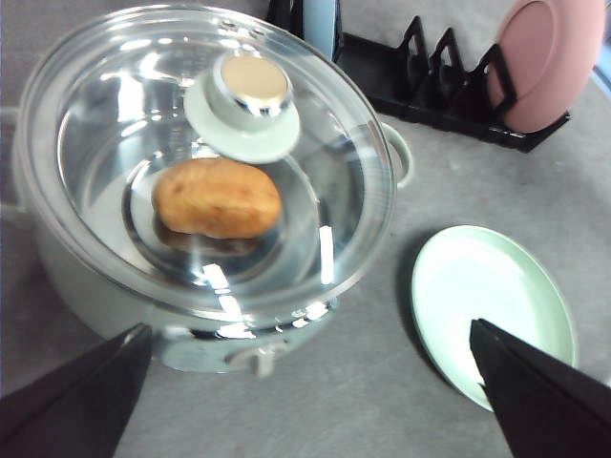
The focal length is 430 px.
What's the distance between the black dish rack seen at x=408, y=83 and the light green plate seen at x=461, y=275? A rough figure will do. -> 266 mm
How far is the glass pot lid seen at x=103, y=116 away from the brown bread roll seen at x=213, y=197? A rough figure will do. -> About 100 mm apart.
